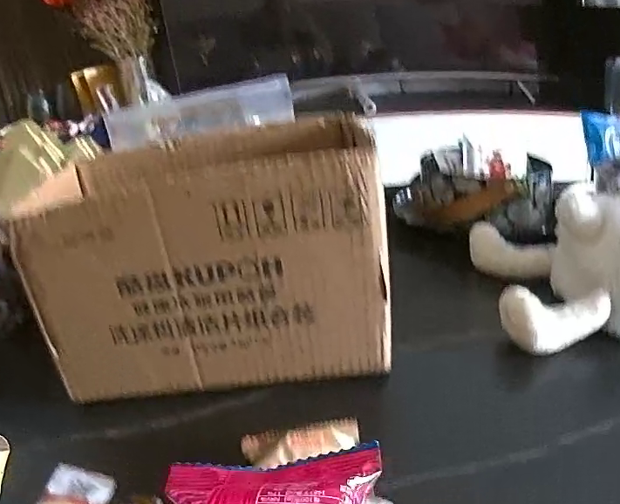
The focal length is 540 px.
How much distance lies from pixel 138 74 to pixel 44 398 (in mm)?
1419

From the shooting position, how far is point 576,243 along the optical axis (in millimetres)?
395

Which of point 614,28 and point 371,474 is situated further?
point 614,28

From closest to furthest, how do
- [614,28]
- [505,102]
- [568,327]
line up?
1. [568,327]
2. [614,28]
3. [505,102]

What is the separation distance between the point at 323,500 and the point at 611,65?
5.321 ft

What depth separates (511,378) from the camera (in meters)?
0.342

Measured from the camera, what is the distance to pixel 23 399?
37.6 cm

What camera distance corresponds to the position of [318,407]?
0.333 metres

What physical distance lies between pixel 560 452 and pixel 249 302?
0.208m

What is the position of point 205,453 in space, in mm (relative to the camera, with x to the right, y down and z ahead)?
(-63, 121, 304)

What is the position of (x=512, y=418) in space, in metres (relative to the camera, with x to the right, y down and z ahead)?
(0.128, 0.096, 0.306)

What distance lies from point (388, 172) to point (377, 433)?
1256 mm

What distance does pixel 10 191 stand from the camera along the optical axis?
0.535 m

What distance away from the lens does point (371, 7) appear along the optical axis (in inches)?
62.43

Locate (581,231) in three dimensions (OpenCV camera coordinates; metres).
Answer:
(0.211, -0.028, 0.386)

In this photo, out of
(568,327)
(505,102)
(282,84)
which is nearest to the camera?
(568,327)

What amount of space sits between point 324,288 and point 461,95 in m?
1.519

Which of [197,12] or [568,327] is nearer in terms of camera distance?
[568,327]

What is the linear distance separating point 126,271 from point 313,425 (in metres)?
0.148

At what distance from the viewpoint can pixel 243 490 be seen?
11.5 cm

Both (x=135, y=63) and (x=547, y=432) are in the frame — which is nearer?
(x=547, y=432)

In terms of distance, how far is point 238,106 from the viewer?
554mm

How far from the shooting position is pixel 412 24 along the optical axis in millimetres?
1610
